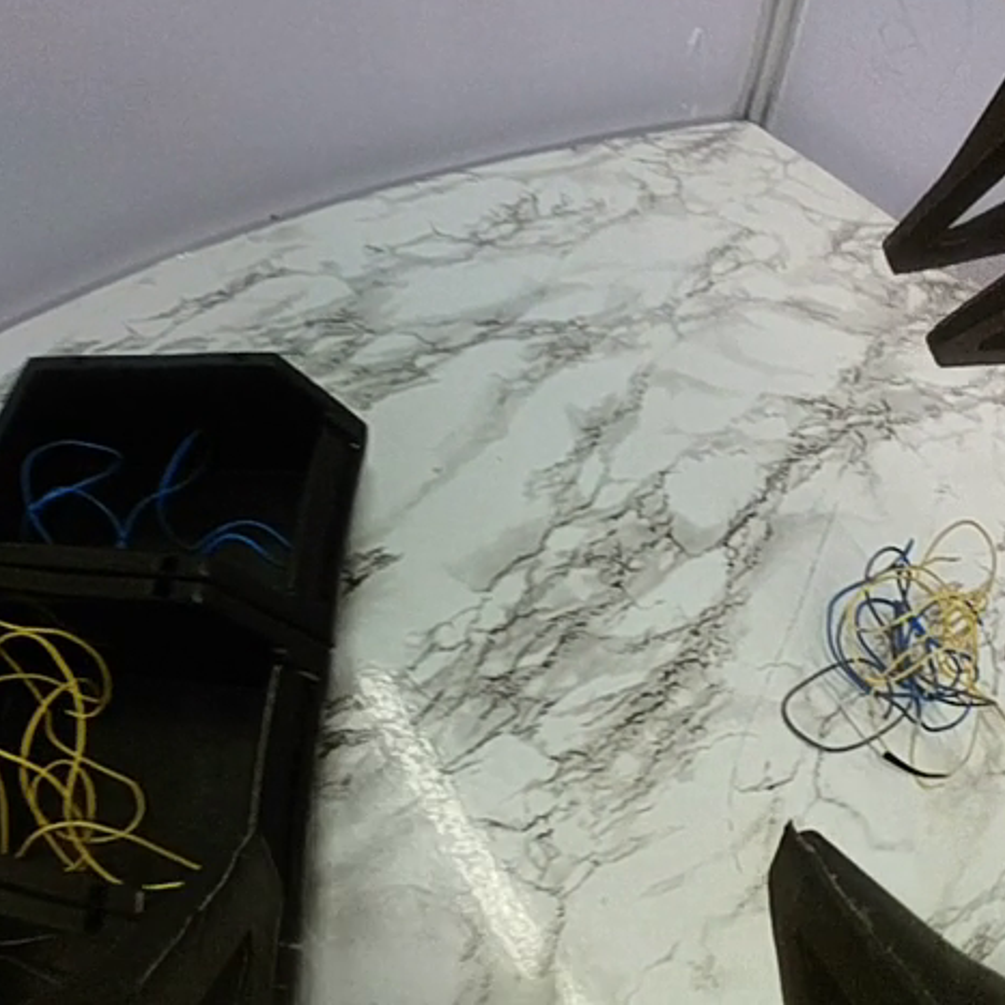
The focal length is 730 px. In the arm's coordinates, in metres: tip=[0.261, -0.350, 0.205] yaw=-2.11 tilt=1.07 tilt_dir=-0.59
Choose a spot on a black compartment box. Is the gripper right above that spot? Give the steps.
Black compartment box: pixel (205, 468)
Where the gripper would land: (486, 935)
Offset right in the picture: about -0.153 m
Offset up in the picture: about 0.221 m
Picture right, in the arm's axes = (cos(yaw), sin(yaw)) = (cos(-2.11), sin(-2.11)) = (-0.513, -0.858)
Picture up, in the arm's axes = (-sin(yaw), cos(yaw)) = (0.858, -0.513)
Move = offset right * picture right + offset up * picture up = -0.153 * (-0.513, -0.858) + 0.221 * (0.858, -0.513) = (0.268, 0.018) m
Goal = tip + move = (0.261, -0.350) + (0.268, 0.018) = (0.529, -0.332) m
Length of the move = sqrt(0.268^2 + 0.018^2) = 0.269 m
Lined up (within 0.02 m)? 0.269 >= 0.02, so no
